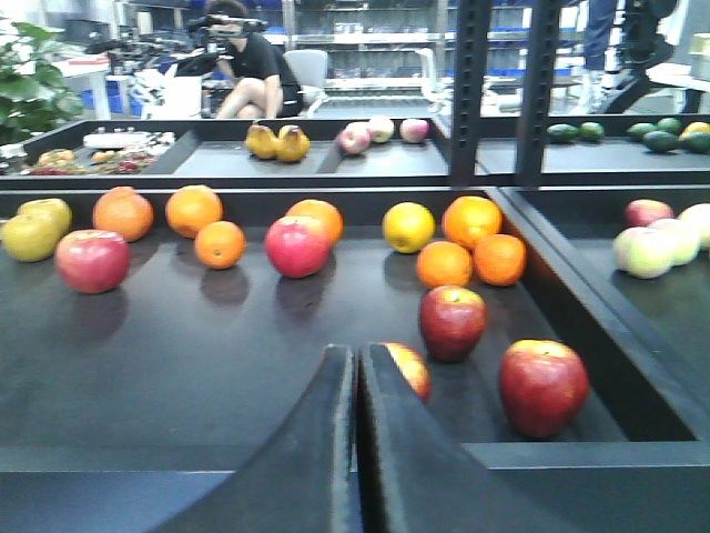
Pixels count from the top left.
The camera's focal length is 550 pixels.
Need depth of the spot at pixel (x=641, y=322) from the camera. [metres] 0.566 metres
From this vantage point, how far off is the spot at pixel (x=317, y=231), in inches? 30.7 inches
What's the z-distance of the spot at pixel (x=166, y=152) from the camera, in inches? 58.0 inches
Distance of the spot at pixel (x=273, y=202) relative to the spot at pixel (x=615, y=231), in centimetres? 58.4 centimetres
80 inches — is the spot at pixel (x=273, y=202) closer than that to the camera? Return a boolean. true
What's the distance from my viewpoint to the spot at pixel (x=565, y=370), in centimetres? 47.0 centimetres
